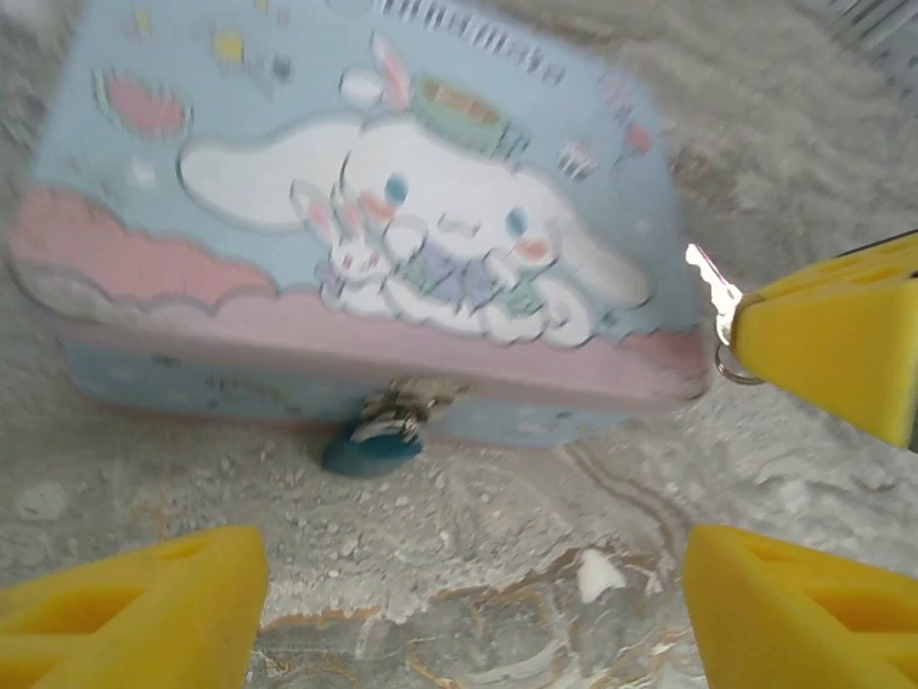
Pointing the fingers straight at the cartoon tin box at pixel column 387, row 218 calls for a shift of 2.1cm left and 4.1cm up.
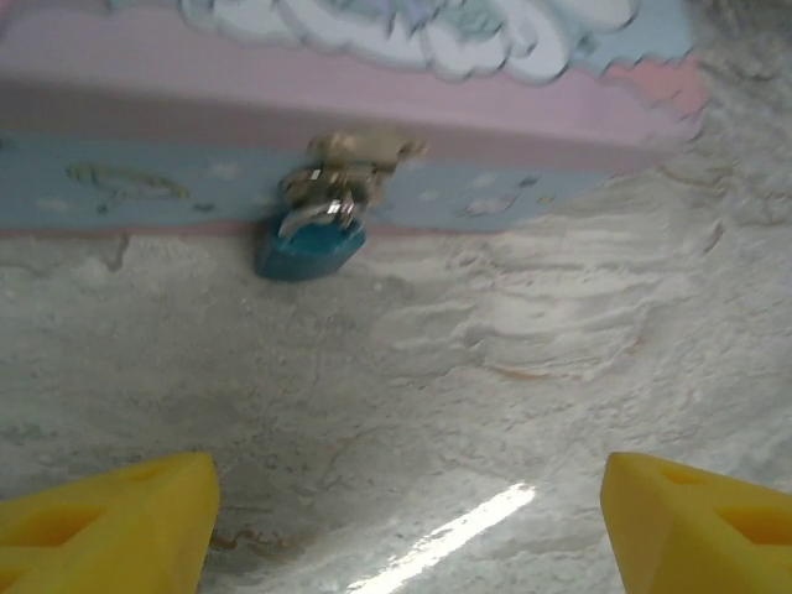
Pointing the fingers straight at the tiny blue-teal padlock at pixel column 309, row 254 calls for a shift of 2.5cm left and 2.9cm up.
